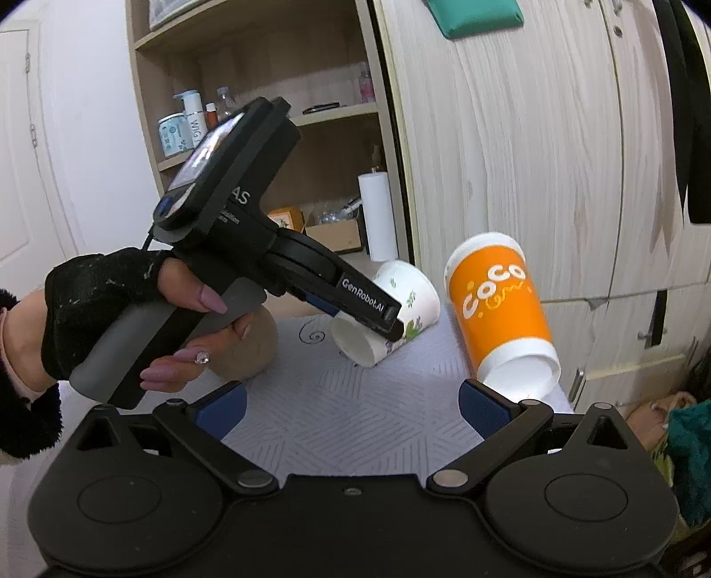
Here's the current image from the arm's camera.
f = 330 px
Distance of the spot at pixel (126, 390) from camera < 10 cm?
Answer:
No.
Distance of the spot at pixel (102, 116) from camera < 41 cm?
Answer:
No.
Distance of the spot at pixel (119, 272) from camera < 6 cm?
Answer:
No.
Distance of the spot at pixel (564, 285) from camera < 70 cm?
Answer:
Yes.
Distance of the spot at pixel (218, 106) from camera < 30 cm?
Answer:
No.
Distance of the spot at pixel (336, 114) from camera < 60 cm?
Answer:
Yes.
